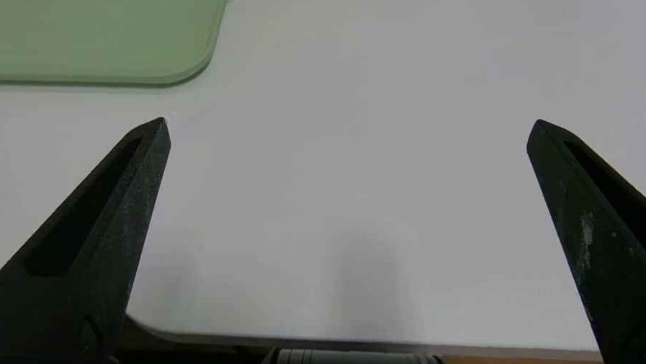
### If you measured straight from the point at <272, 104> to the point at <592, 116> with a ruler, what would you get?
Around 21.8cm.

### Checking: how far is the point at <27, 28> from my camera right now?
Around 36.3cm.

### Hey, which is nearer the camera, the point at <272, 104> or the point at <165, 253>?
The point at <165, 253>.

### Find which of the point at <592, 116> and the point at <214, 253> lies farther from the camera.
The point at <592, 116>.

### How far does the point at <298, 134> lie from the point of view of this shot?
Around 30.7cm.

### If I'm looking through this camera, how far away is the point at <189, 194>?
Around 28.0cm.

